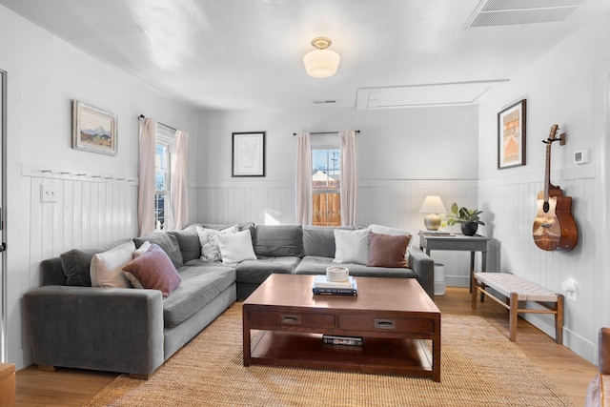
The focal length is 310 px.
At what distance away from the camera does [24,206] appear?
7.13 feet

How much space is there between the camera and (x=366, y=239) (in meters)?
3.62

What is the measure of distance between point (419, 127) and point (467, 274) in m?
2.09

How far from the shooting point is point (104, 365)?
2.01 metres

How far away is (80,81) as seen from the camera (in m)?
2.67

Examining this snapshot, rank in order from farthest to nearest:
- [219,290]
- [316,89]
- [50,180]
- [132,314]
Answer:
1. [316,89]
2. [219,290]
3. [50,180]
4. [132,314]

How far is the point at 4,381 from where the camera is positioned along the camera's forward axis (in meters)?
1.31

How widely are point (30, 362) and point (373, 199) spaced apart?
3782 mm

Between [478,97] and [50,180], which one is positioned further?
[478,97]

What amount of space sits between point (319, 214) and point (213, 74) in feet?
7.51

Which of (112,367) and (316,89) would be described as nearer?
(112,367)

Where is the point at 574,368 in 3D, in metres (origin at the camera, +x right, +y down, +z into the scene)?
(1.86, 1.14, 2.15)

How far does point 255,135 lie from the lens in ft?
15.0

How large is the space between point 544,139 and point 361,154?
2.09m

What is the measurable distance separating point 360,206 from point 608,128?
8.73 feet

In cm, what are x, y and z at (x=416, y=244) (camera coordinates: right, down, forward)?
(155, 57, 431)

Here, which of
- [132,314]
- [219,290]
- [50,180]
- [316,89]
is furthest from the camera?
[316,89]

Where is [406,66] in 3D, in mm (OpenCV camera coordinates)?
(978, -1322, 3004)

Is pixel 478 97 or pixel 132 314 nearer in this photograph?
pixel 132 314

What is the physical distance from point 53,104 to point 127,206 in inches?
45.3

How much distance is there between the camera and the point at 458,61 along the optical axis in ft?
9.53

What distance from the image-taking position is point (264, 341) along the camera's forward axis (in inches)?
93.4

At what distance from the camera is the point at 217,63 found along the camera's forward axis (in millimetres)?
2951
